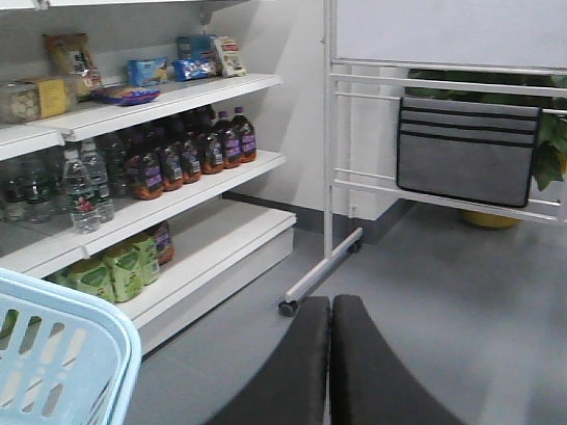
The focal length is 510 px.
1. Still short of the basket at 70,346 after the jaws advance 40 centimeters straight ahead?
no
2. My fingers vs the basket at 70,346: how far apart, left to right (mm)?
left: 198 millimeters
